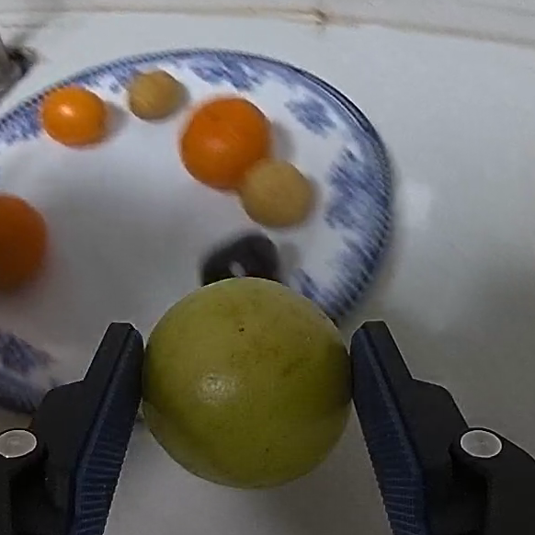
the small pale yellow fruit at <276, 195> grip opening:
1.2 in
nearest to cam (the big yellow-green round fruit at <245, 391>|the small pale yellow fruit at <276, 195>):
the big yellow-green round fruit
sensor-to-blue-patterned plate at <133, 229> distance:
9.6 in
